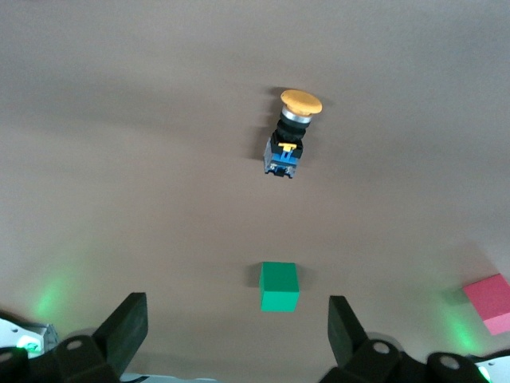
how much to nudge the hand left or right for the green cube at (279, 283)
4.0 cm right
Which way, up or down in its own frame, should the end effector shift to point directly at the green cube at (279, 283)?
down
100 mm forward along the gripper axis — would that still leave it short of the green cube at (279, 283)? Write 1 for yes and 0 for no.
1
